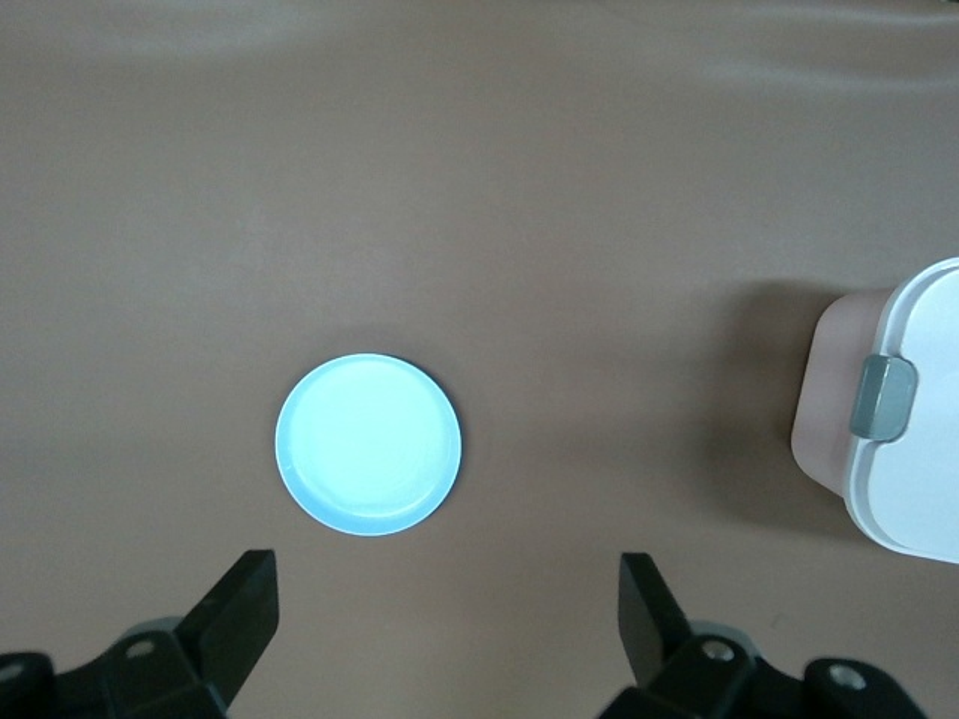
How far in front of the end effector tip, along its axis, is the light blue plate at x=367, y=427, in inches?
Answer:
16.8 in
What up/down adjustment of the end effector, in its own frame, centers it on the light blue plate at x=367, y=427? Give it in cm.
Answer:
down 3.9 cm
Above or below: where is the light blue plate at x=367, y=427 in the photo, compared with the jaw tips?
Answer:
above
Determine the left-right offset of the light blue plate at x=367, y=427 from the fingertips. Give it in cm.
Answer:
left 10.9 cm
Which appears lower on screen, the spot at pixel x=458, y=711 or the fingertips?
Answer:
the spot at pixel x=458, y=711
